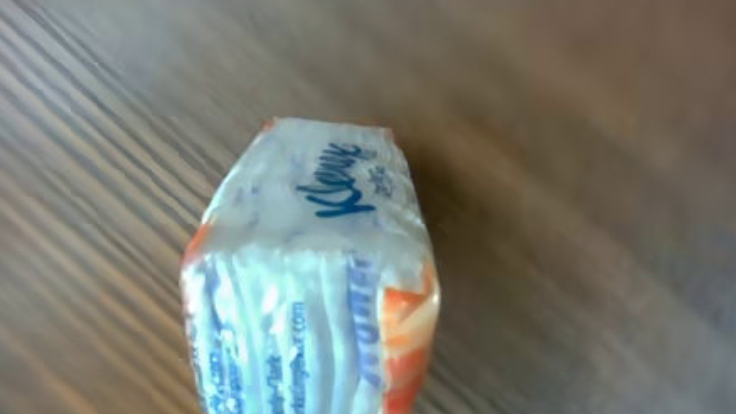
Input: how far between the point at 127,392 and the point at 347,84
(Unit: metres)
Output: About 0.118m apart.
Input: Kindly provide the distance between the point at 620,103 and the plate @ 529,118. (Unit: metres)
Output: I can't tell, because I don't see any plate.
Input: How far away does the blurred table @ 650,101 sit from the point where this was shot? (Unit: metres)
Output: 0.097m.
